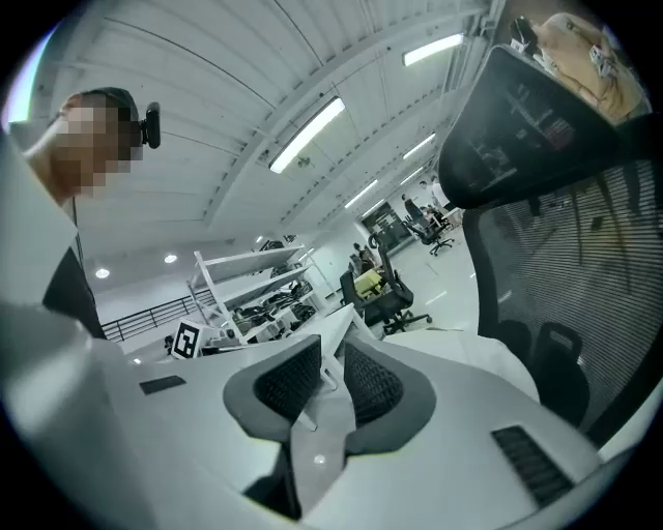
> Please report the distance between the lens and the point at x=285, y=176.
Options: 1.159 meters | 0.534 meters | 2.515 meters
2.515 meters
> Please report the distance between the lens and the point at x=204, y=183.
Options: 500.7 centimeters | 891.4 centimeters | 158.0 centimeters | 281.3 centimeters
158.0 centimeters
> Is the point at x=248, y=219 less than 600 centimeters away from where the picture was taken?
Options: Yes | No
Yes
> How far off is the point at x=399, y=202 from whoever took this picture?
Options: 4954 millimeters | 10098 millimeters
4954 millimeters
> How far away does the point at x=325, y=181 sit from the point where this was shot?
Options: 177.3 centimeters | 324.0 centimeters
324.0 centimeters
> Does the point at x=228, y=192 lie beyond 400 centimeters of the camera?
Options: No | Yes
No
